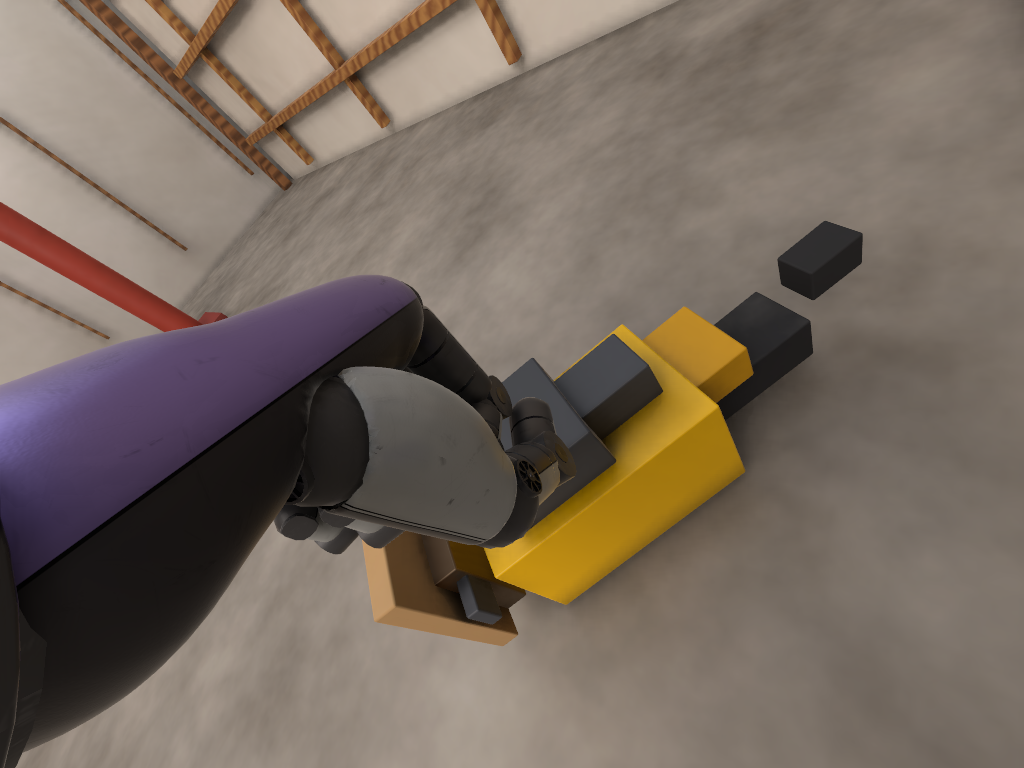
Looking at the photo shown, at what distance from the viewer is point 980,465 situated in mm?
327

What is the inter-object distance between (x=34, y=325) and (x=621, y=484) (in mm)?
2705

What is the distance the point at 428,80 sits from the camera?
1.52 metres

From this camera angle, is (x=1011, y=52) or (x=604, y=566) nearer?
(x=604, y=566)

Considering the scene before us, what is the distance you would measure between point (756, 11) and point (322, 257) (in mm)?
1299

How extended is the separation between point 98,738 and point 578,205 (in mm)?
1236

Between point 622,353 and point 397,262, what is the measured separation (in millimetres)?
892

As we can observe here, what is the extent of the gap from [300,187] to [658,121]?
6.888 ft

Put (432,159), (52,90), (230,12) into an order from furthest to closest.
1. (52,90)
2. (230,12)
3. (432,159)

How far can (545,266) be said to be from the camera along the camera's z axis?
0.75m

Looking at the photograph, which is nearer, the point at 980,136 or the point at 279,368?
the point at 279,368

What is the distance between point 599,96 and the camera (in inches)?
38.80

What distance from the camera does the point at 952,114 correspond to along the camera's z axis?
49.2 centimetres

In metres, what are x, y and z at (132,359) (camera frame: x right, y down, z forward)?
(-0.079, -0.005, 0.090)

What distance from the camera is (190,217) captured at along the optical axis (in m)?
2.26

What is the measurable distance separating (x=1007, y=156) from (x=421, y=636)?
800mm

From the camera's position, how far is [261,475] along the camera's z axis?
3.80 inches

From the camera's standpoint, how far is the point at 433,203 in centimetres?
118.0

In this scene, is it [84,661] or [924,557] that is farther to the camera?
[924,557]

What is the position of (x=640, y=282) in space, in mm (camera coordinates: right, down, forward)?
(182, -144, 613)

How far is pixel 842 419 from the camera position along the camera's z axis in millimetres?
391

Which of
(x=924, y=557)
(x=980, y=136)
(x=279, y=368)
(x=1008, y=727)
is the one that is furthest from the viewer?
(x=980, y=136)

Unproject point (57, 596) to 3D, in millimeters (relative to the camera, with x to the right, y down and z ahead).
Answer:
(-70, 33, 66)
